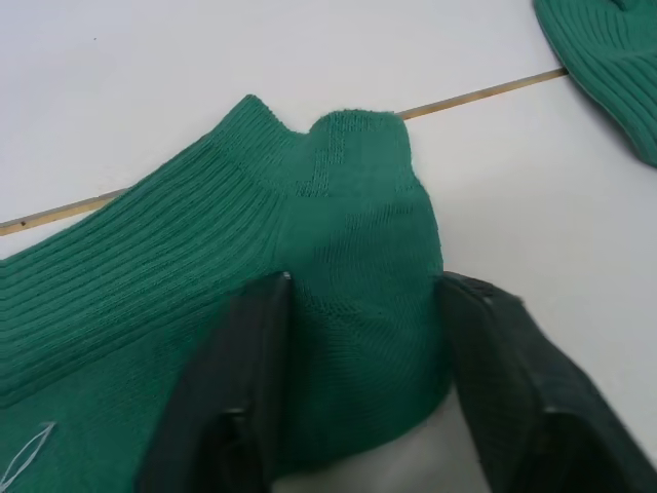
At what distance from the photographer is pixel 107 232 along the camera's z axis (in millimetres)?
100

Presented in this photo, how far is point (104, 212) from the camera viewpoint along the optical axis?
10.4cm

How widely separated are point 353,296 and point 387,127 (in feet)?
0.184

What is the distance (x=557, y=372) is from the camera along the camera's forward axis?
2.40 inches

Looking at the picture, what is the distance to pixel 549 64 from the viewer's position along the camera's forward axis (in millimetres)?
149

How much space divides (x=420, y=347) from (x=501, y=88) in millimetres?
103

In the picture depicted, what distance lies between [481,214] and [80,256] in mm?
110

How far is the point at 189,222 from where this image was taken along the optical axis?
0.344 feet

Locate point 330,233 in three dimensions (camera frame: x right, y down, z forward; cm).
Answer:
(0.0, -0.3, 10.1)

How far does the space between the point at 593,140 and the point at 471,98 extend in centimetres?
4.3

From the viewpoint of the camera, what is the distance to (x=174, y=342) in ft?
0.298

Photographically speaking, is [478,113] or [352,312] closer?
[352,312]

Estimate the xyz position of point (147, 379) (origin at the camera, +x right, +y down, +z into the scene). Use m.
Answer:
(-0.040, 0.029, 0.088)

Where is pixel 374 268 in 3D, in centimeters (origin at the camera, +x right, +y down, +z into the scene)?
(1.1, 0.5, 9.9)

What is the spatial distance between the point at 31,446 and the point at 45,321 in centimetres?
2.5

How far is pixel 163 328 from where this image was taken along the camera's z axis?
0.091 meters

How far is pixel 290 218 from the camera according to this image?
0.105 m

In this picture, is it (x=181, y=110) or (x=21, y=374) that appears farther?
(x=181, y=110)

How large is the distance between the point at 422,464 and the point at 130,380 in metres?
0.067

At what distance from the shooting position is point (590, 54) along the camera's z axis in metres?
0.144

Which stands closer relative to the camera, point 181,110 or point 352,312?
point 352,312
